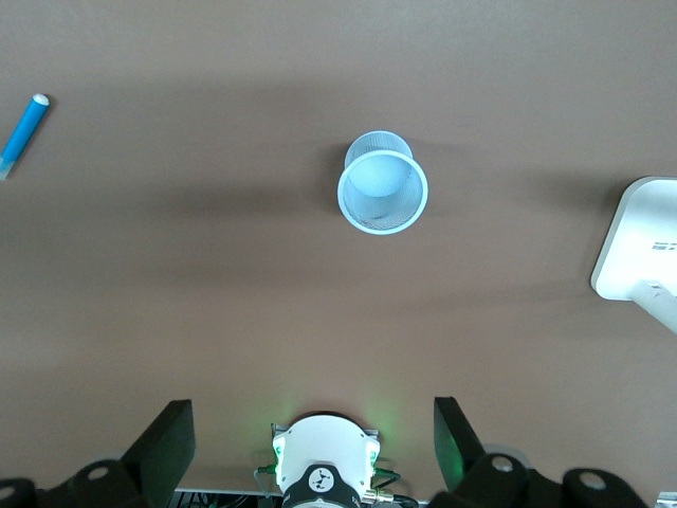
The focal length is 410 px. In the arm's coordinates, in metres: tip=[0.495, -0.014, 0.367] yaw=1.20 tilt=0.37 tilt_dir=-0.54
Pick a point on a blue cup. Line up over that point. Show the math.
Blue cup: at (383, 189)
Spot straight below the gripper: (344, 187)
Error right in the image ≈ 0.043 m
Error up in the image ≈ -0.031 m
Image right, in the arm's axes = (cos(yaw), sin(yaw)) = (cos(1.20), sin(1.20)) = (0.362, 0.932)
Image up, in the arm's axes = (-sin(yaw), cos(yaw)) = (-0.932, 0.362)
Move = error right · image right + error up · image up = 0.043 · (0.362, 0.932) + (-0.031) · (-0.932, 0.362) = (0.044, 0.029) m
Target = tip + move = (0.495, -0.014) + (0.044, 0.029) = (0.539, 0.015) m
Distance to move = √(0.044² + 0.029²) = 0.053 m
Lined up before moving (within 0.02 m)? 0.053 ≥ 0.02, so no
